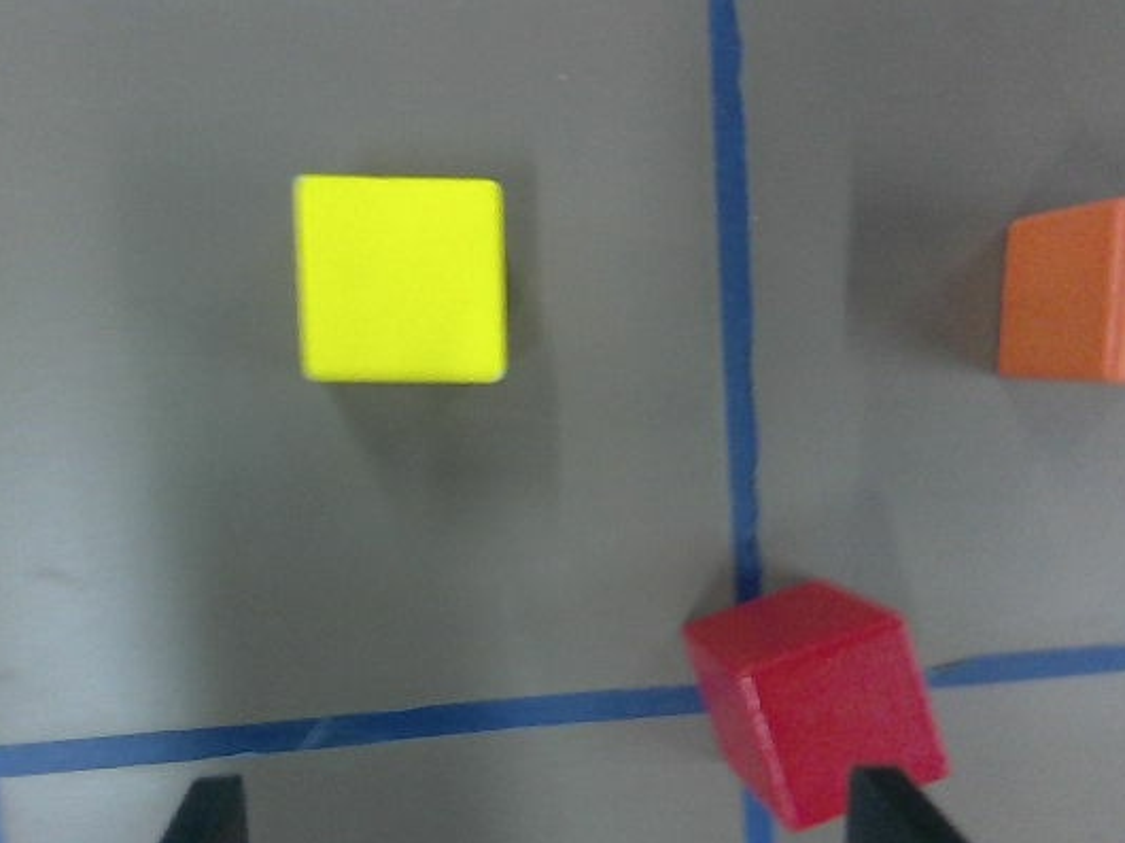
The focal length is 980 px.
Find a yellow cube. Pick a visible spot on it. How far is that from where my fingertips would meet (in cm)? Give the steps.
Where the fingertips would meet: at (538, 793), depth ≈ 16.0 cm
Yellow cube: at (402, 287), depth ≈ 24.6 cm
Ahead = object depth - fingertip depth = 24.6 - 16.0 = 8.6 cm
Right of the fingertips ≈ -2.8 cm
Down from the fingertips ≈ -9.6 cm
Total distance = √(ahead² + right² + down²) = √(8.6² + (-2.8)² + (-9.6)²) = 13.2 cm
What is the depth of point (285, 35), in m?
0.284
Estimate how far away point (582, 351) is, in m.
0.300
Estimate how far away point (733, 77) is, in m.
0.296
